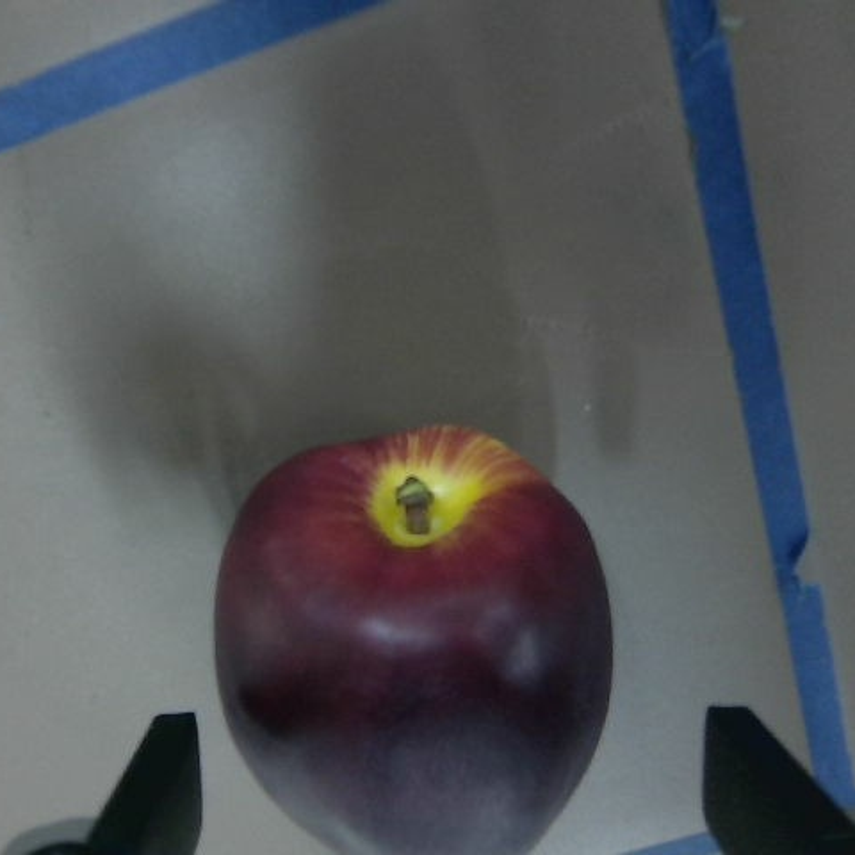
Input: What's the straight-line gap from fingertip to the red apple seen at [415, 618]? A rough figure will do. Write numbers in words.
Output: four centimetres
